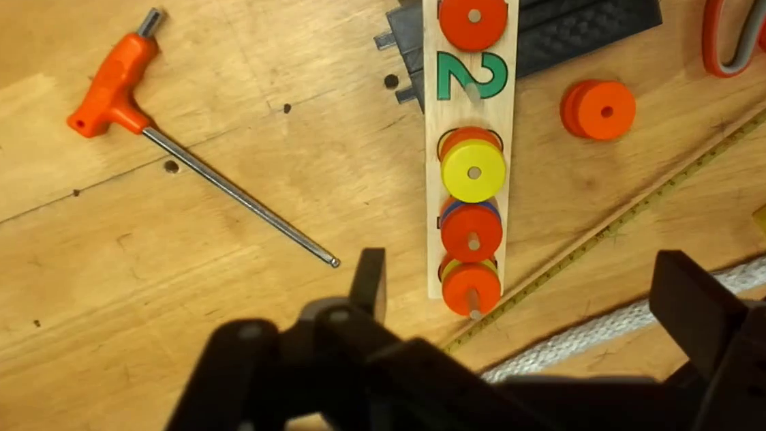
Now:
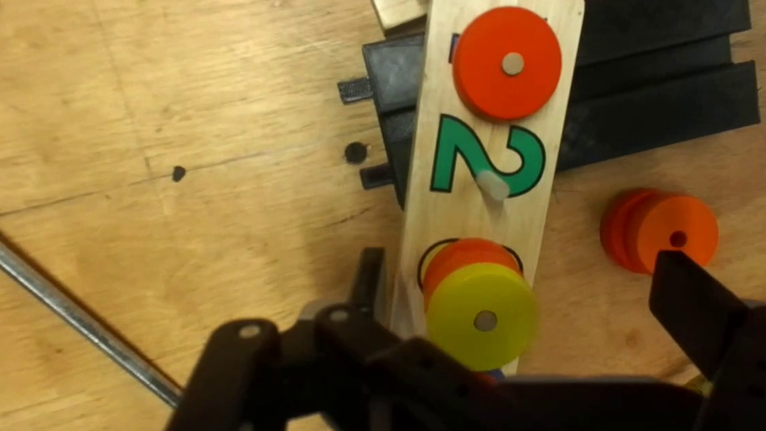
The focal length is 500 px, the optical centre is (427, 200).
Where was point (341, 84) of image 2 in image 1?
[376, 38]
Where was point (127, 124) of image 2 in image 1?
[253, 82]
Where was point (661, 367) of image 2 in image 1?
[614, 201]
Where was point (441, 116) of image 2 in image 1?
[438, 52]
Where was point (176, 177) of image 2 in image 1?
[286, 111]
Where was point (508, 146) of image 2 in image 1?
[482, 65]
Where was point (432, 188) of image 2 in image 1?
[438, 98]
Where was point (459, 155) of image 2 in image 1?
[452, 76]
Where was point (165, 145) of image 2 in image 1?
[276, 92]
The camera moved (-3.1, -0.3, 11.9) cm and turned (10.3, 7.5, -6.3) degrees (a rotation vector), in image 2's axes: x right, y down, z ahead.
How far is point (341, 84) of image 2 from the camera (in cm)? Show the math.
Same point in image 1: (376, 38)
Lens distortion: small
Corrected for the turn = (376, 38) rotated by (-10.3, -7.5, 6.3) degrees = (325, 123)
Shift in y = 123 − 84 = 39 px
Pixels from centre = 123 − 200 = -77 px
Depth = (focal length × move down − pixels from centre × move ahead) ÷ shift = (500 × (-0.3) − (-77) × 11.9) ÷ 39 = (-150 − (-916.3)) ÷ 39 = 766.3 ÷ 39 = 19.6 cm
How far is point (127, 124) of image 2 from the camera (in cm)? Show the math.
Same point in image 1: (253, 82)
Lens distortion: small
Corrected for the turn = (253, 82) rotated by (-10.3, -7.5, 6.3) degrees = (192, 148)
Shift in x = 192 − 127 = 65 px
Pixels from centre = 192 − 427 = -235 px
Depth = (focal length × move right − pixels from centre × move ahead) ÷ shift = (500 × (-3.1) − (-235) × 11.9) ÷ 65 = (-1550 − (-2796.5)) ÷ 65 = 1246.5 ÷ 65 = 19.2 cm
